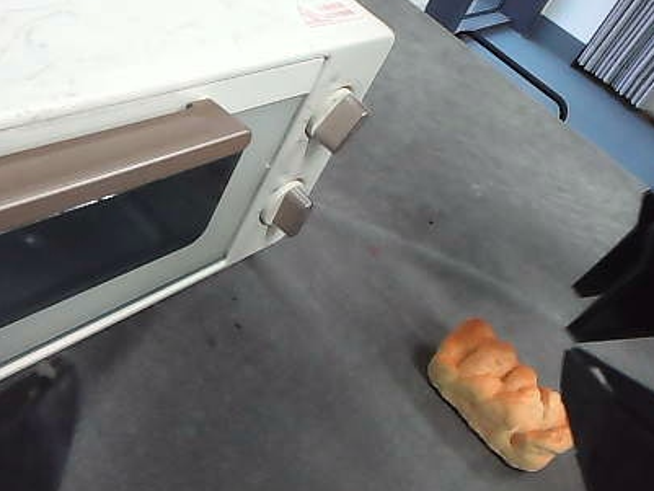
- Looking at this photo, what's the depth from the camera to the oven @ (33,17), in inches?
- The range from the camera to the oven @ (33,17) is 11.1 inches.
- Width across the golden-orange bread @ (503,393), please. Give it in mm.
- From the image, the width of the golden-orange bread @ (503,393) is estimated at 56 millimeters.
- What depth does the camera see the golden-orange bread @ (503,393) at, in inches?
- Looking through the camera, the golden-orange bread @ (503,393) is about 18.7 inches away.
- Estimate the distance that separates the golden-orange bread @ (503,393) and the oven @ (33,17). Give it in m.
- The distance from the golden-orange bread @ (503,393) to the oven @ (33,17) is 0.354 meters.
